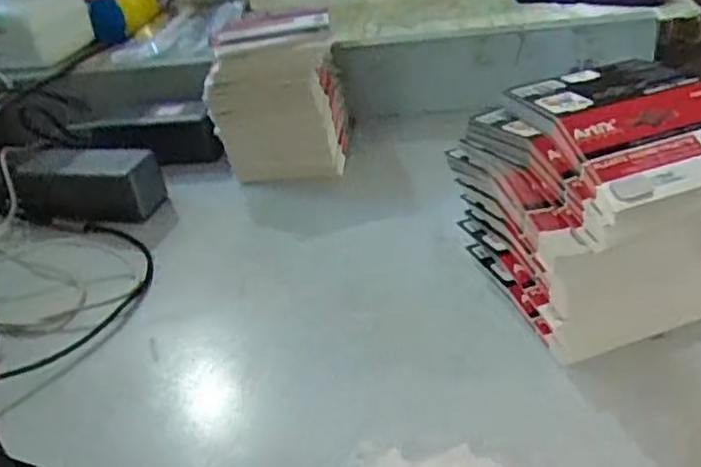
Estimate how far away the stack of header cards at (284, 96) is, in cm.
67.4
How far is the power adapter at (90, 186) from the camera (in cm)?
64.9
